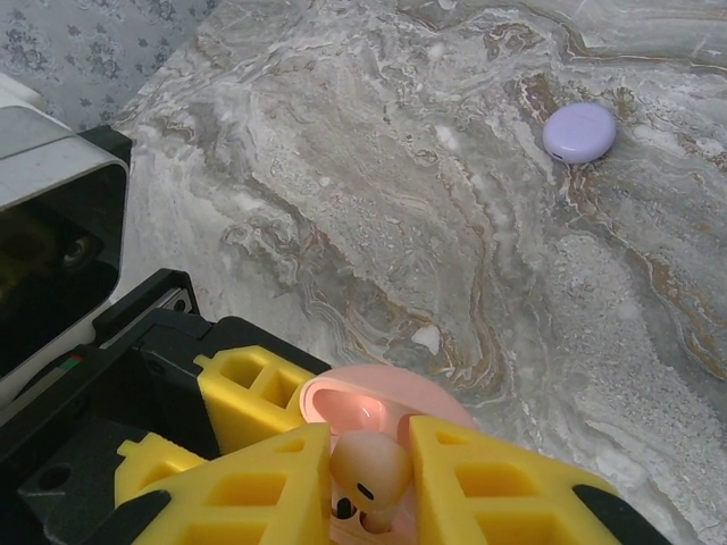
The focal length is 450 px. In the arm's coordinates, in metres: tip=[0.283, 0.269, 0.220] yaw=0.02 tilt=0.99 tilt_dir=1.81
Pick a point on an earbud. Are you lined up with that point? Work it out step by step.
Earbud: at (372, 471)
Spot straight below the gripper: (370, 440)
Gap right in the picture ~ 0.003 m
Gap up in the picture ~ -0.007 m
Picture right, in the arm's axes = (cos(yaw), sin(yaw)) = (cos(0.02), sin(0.02)) = (1.000, 0.020)
Picture up, in the arm's axes = (-sin(yaw), cos(yaw)) = (-0.020, 1.000)
Move = gap right * picture right + gap up * picture up = 0.003 * (1.000, 0.020) + (-0.007) * (-0.020, 1.000) = (0.003, -0.007) m
Goal = tip + move = (0.283, 0.269) + (0.003, -0.007) = (0.286, 0.262) m
Length of the move = sqrt(0.003**2 + (-0.007)**2) = 0.008 m
Lined up (within 0.02 m)? 0.008 < 0.02, so yes
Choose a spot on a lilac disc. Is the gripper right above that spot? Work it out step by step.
Lilac disc: at (579, 133)
Spot straight below the gripper: (370, 440)
Gap right in the picture ~ 0.108 m
Gap up in the picture ~ 0.229 m
Picture right, in the arm's axes = (cos(yaw), sin(yaw)) = (cos(0.02), sin(0.02)) = (1.000, 0.020)
Picture up, in the arm's axes = (-sin(yaw), cos(yaw)) = (-0.020, 1.000)
Move = gap right * picture right + gap up * picture up = 0.108 * (1.000, 0.020) + 0.229 * (-0.020, 1.000) = (0.103, 0.231) m
Goal = tip + move = (0.283, 0.269) + (0.103, 0.231) = (0.386, 0.500) m
Length of the move = sqrt(0.103**2 + 0.231**2) = 0.253 m
Lined up (within 0.02 m)? 0.253 >= 0.02, so no
